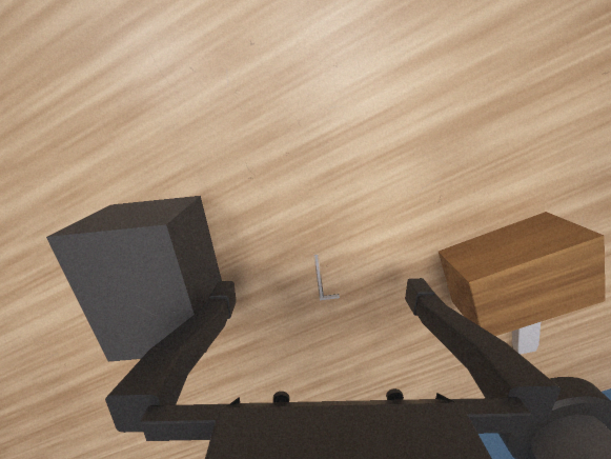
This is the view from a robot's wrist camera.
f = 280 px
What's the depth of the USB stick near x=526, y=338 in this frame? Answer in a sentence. The z-distance from the camera to the USB stick near x=526, y=338 is 203 mm.
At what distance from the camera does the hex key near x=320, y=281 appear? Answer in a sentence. Measured from the camera, the hex key near x=320, y=281 is 185 mm away.
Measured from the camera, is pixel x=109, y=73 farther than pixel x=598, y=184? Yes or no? No.
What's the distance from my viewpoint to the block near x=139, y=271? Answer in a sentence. The distance between the lens and the block near x=139, y=271 is 131 mm.
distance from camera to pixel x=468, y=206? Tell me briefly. The depth of pixel x=468, y=206 is 170 mm.
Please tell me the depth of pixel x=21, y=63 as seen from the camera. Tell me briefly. The scene depth at pixel x=21, y=63 is 135 mm.
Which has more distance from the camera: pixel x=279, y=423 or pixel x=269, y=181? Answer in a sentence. Given pixel x=269, y=181 and pixel x=279, y=423, the farther one from the lens is pixel x=269, y=181.
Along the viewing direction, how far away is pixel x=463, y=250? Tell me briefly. Pixel x=463, y=250 has a depth from the camera of 172 mm.
